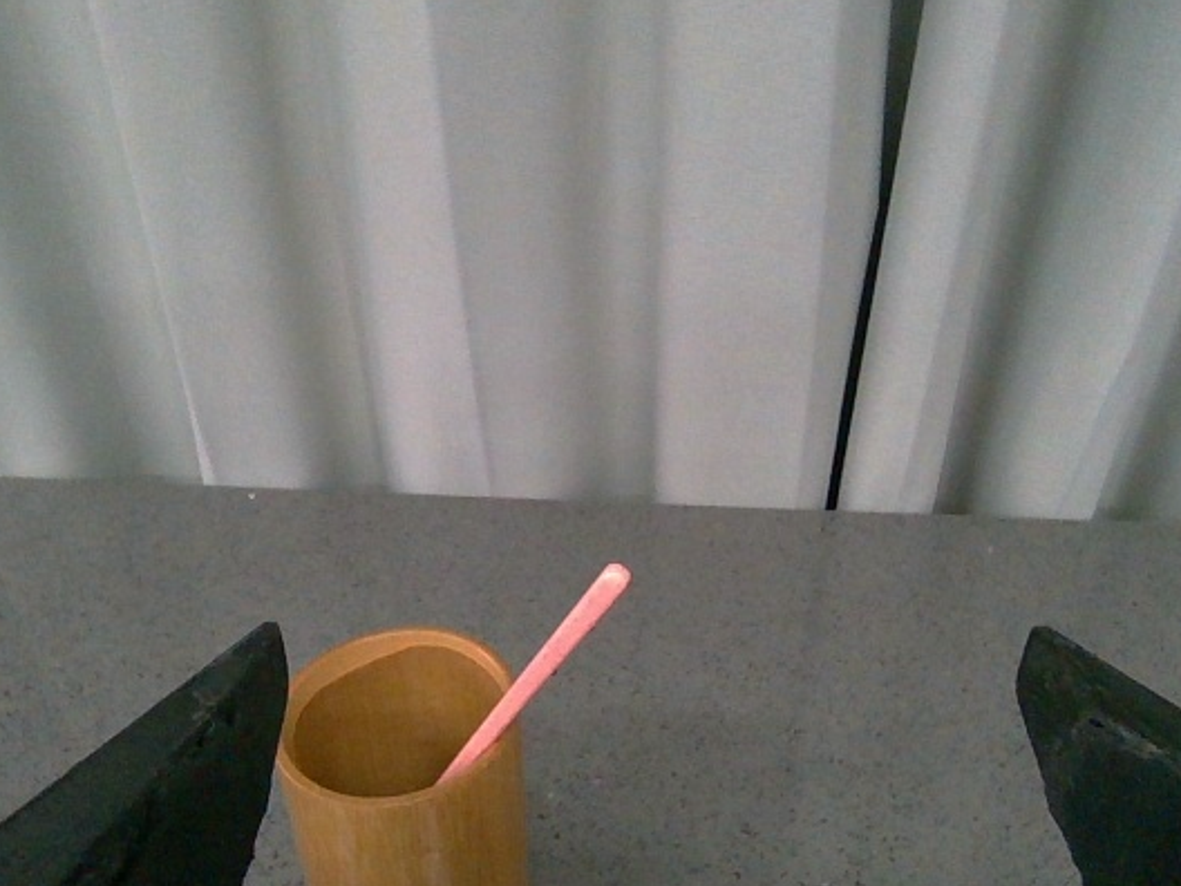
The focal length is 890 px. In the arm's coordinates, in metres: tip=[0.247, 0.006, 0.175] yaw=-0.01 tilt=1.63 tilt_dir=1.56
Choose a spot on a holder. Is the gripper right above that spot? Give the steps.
Holder: at (408, 819)
Going straight down, the gripper lands: below the image
Error right in the image ~ -0.059 m
Error up in the image ~ 0.107 m
Image right, in the arm's axes = (cos(yaw), sin(yaw)) = (cos(-0.01), sin(-0.01)) = (1.000, -0.010)
Image up, in the arm's axes = (-sin(yaw), cos(yaw)) = (0.010, 1.000)
Move = error right * image right + error up * image up = -0.059 * (1.000, -0.010) + 0.107 * (0.010, 1.000) = (-0.058, 0.108) m
New position = tip + move = (0.247, 0.006) + (-0.058, 0.108) = (0.189, 0.114) m
Length of the move = sqrt((-0.058)**2 + 0.108**2) = 0.123 m
Lined up (within 0.02 m)? 0.123 >= 0.02, so no
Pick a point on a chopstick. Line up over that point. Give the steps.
Chopstick: at (544, 670)
Going straight down, the gripper lands: below the image
Error right in the image ~ -0.017 m
Error up in the image ~ 0.121 m
Image right, in the arm's axes = (cos(yaw), sin(yaw)) = (cos(-0.01), sin(-0.01)) = (1.000, -0.010)
Image up, in the arm's axes = (-sin(yaw), cos(yaw)) = (0.010, 1.000)
Move = error right * image right + error up * image up = -0.017 * (1.000, -0.010) + 0.121 * (0.010, 1.000) = (-0.016, 0.121) m
New position = tip + move = (0.247, 0.006) + (-0.016, 0.121) = (0.231, 0.127) m
Length of the move = sqrt((-0.016)**2 + 0.121**2) = 0.122 m
Lined up to begin with (within 0.02 m)? 0.122 >= 0.02, so no
